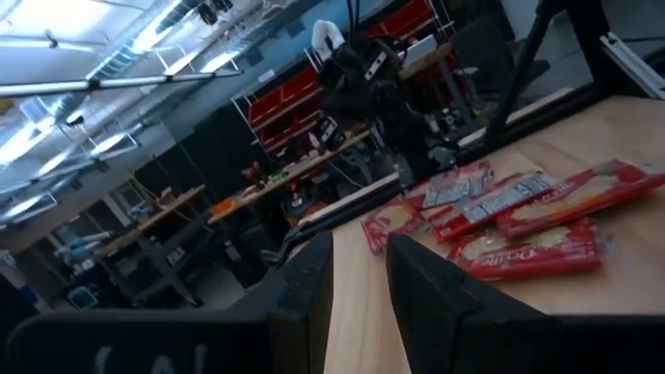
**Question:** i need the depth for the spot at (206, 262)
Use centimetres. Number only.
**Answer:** 371

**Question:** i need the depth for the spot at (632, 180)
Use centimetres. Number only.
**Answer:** 36

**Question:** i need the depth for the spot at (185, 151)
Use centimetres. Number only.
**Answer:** 452

